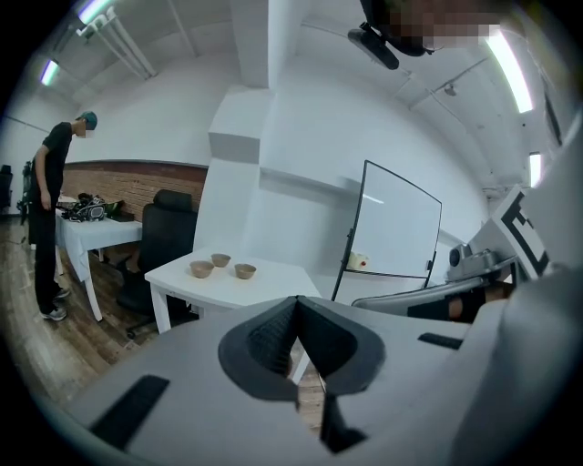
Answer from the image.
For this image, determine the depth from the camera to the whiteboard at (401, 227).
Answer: Approximately 41.1 in.
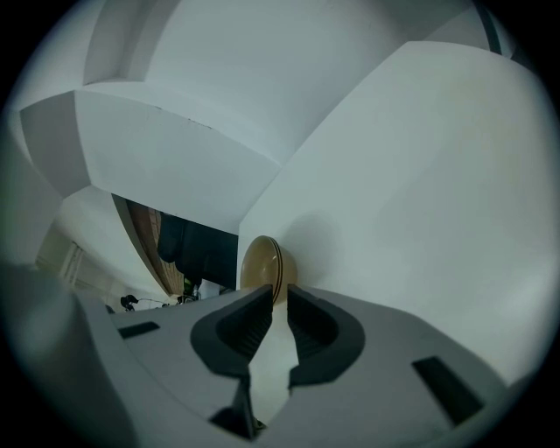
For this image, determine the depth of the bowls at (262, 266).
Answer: Approximately 9.0 in.
